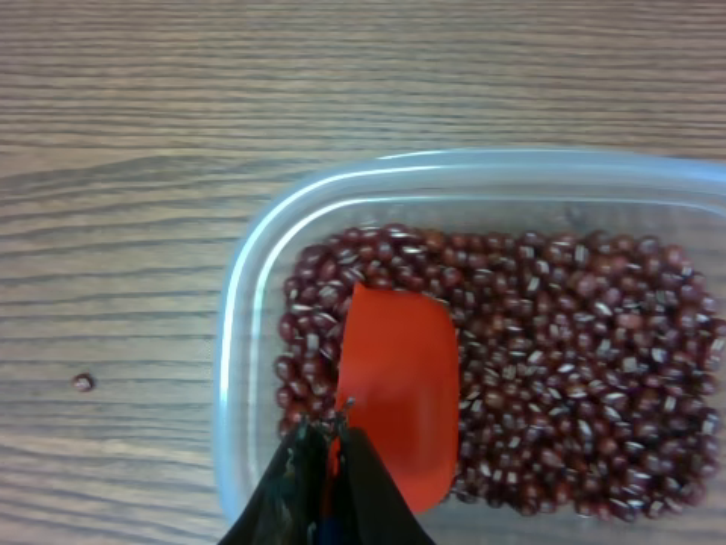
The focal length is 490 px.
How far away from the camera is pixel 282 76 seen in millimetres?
206

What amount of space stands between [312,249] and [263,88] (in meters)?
0.091

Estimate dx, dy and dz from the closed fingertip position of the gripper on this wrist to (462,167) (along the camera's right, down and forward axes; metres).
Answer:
(0.029, -0.060, 0.026)

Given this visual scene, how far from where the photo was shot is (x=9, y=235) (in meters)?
0.203

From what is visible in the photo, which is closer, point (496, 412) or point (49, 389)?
point (496, 412)

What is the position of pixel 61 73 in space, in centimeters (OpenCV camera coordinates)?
(-13.4, -8.8, 20.9)

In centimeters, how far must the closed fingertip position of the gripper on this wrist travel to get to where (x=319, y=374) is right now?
5.7

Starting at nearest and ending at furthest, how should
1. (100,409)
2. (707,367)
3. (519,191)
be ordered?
(519,191), (707,367), (100,409)

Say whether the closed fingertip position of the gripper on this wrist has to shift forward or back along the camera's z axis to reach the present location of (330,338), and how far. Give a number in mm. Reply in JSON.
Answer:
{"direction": "forward", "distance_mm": 56}

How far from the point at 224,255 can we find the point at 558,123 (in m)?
0.146

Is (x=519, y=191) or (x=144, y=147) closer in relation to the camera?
(x=519, y=191)

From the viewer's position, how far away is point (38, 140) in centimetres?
20.6

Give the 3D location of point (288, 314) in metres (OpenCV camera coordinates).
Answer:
(-0.024, 0.013, 0.153)

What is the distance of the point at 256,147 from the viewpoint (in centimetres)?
20.4

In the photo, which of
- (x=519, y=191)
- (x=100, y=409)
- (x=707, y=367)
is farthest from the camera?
(x=100, y=409)

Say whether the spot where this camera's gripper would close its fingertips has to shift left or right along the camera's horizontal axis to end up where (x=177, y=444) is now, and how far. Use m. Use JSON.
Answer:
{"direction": "left", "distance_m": 0.069}

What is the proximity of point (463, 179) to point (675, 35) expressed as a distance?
0.485 feet

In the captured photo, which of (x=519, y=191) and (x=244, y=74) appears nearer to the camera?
(x=519, y=191)

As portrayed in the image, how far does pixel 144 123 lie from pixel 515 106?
15.6 centimetres

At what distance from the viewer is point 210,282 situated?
0.199 m

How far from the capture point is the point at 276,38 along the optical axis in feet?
0.683

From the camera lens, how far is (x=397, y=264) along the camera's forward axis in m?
0.158

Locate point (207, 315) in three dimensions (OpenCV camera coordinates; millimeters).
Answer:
(-63, 18, 197)

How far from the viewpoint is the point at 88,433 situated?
0.636ft

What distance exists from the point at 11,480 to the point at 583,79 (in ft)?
0.936

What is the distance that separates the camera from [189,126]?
20.5 centimetres

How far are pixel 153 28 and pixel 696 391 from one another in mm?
249
